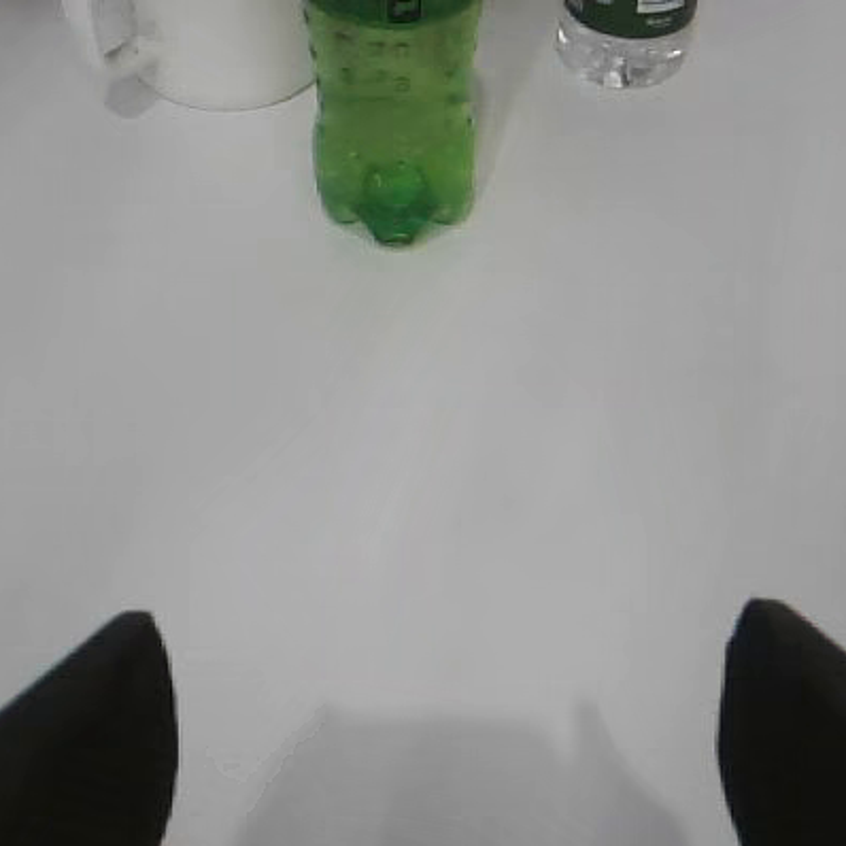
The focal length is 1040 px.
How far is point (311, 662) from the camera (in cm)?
29.3
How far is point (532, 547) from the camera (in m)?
0.31
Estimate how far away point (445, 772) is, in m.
0.28
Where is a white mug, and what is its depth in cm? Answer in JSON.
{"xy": [213, 54], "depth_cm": 40.2}
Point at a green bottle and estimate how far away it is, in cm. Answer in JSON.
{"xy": [392, 58], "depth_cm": 32.5}
